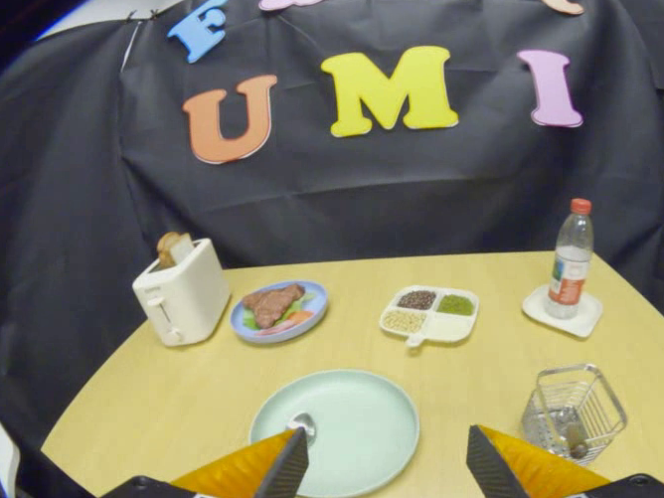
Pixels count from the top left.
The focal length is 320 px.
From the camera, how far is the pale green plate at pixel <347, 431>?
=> around 32.5 centimeters
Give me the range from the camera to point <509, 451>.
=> around 8.7 centimeters
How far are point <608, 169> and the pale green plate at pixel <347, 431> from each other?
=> around 106.7 centimeters
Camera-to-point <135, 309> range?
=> around 98.7 centimeters
